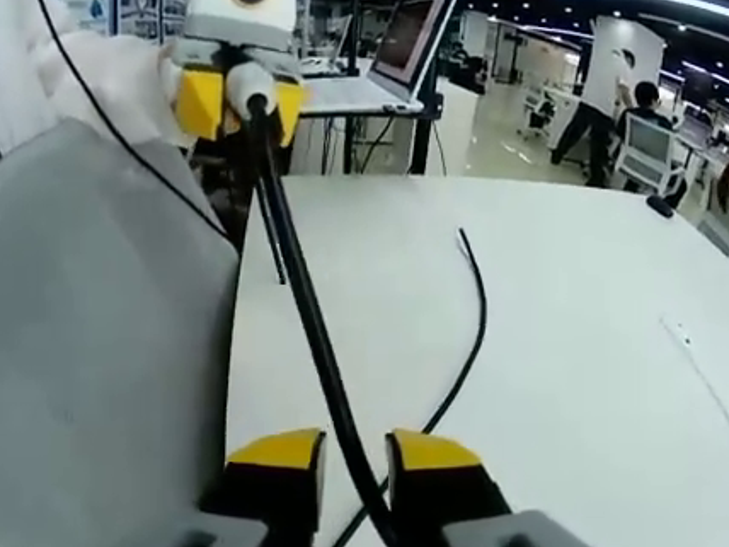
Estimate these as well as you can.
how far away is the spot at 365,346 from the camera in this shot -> 34.4 centimetres
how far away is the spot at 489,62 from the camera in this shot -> 458.0 centimetres
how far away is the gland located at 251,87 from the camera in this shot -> 13.0 centimetres
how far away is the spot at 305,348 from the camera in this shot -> 33.5 centimetres
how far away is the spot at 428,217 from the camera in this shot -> 56.0 centimetres
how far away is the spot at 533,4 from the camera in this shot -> 390.5 centimetres
